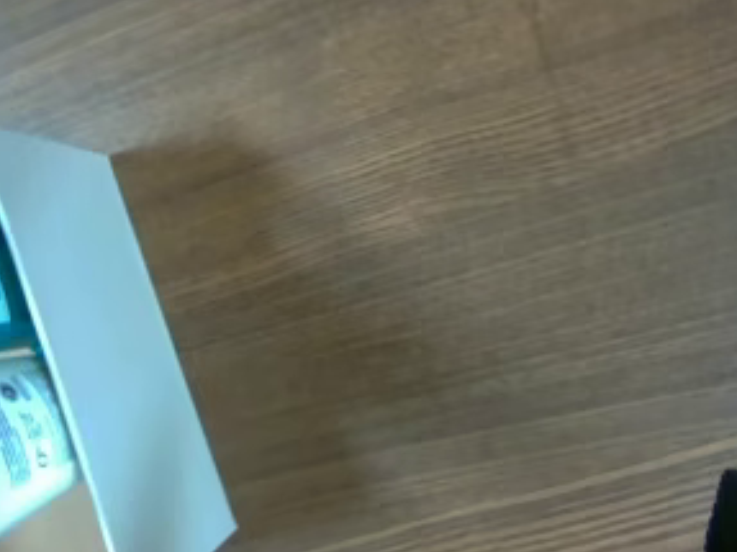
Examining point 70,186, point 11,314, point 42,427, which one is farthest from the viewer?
point 70,186

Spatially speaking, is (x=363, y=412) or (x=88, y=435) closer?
(x=88, y=435)

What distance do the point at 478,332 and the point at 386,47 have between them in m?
0.132

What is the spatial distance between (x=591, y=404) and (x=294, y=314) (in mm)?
133

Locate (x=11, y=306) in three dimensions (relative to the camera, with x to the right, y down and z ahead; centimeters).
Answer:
(-13.8, 1.2, 31.9)

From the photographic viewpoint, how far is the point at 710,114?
13.61 inches

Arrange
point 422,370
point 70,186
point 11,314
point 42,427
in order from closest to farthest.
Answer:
1. point 42,427
2. point 11,314
3. point 70,186
4. point 422,370

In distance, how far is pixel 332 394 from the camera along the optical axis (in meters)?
0.375

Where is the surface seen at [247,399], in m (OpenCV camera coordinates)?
(-0.055, 0.055, 0.381)

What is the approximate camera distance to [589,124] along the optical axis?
35.4cm

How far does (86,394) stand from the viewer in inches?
11.74

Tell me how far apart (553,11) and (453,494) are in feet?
0.695

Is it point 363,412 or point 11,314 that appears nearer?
point 11,314

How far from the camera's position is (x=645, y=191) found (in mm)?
351

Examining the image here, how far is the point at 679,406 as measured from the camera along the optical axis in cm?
35.0

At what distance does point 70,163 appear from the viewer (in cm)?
35.1

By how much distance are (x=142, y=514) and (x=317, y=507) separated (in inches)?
3.64

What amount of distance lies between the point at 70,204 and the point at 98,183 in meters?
0.037

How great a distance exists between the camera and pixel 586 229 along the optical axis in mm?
355

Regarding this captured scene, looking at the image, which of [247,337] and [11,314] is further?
[247,337]

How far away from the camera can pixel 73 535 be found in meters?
0.397

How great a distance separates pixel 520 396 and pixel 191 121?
0.633 ft

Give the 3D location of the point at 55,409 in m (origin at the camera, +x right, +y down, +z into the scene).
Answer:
(-0.111, 0.047, 0.294)
